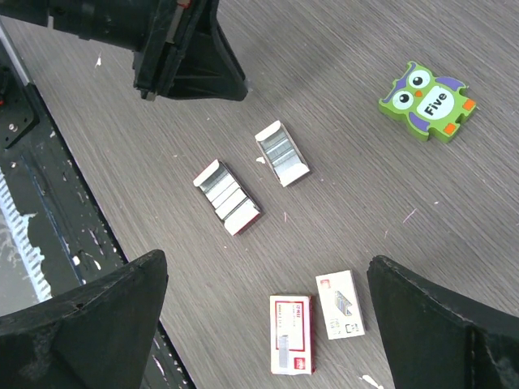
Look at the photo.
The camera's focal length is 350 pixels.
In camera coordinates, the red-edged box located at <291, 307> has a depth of 31.9 cm.
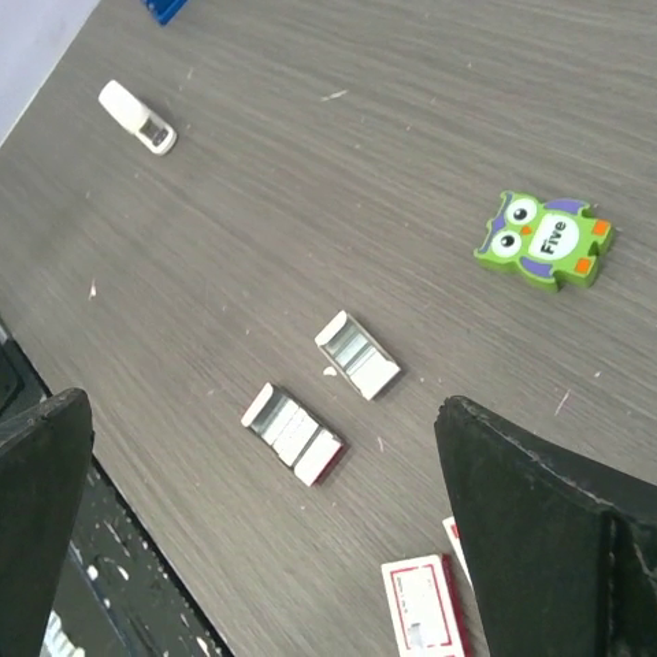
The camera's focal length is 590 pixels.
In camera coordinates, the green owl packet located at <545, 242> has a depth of 35.5 cm.
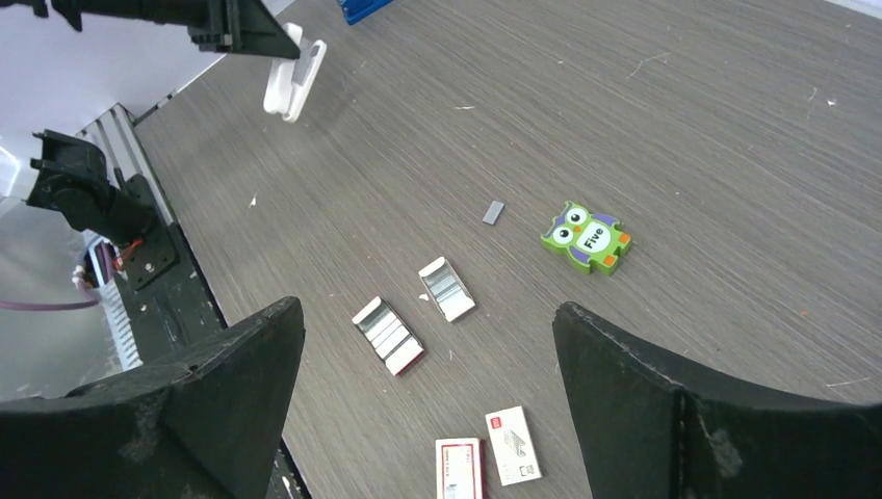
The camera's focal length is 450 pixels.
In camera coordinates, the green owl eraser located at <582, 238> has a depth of 40.6 cm.
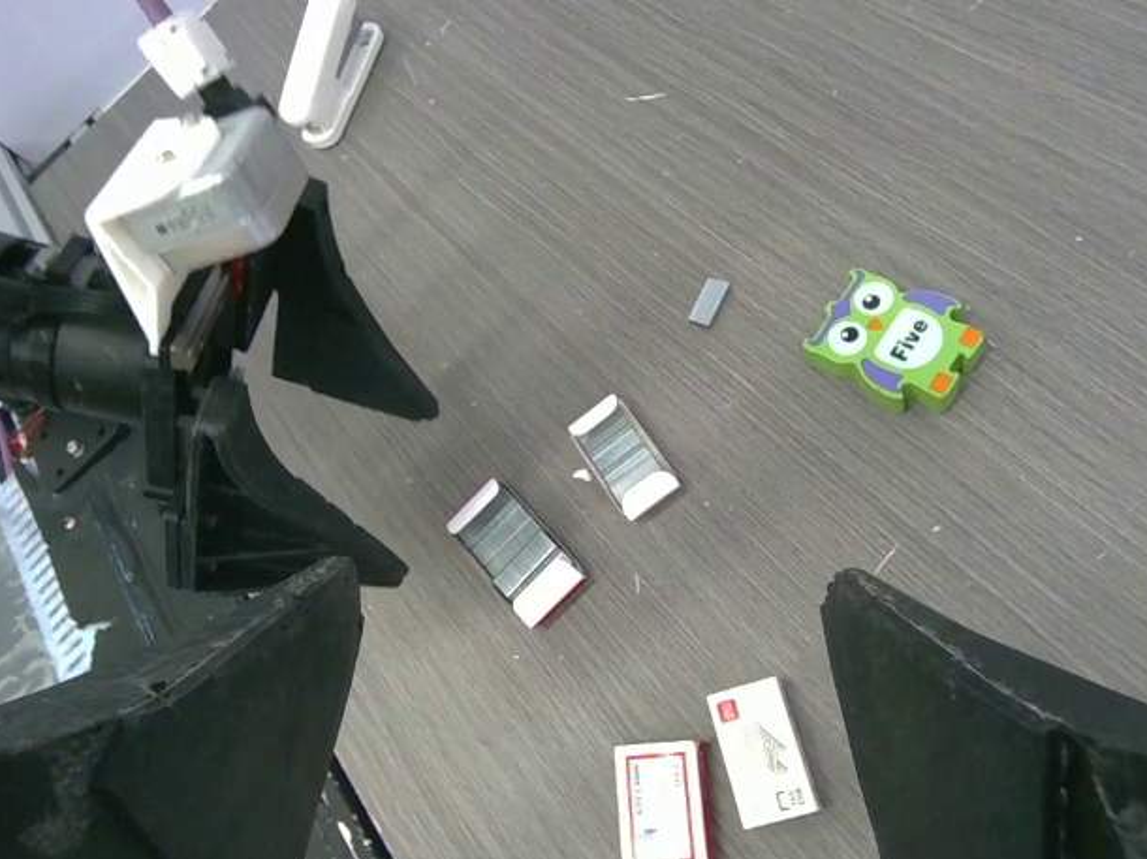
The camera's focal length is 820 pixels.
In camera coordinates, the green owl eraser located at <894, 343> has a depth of 37.0 cm.
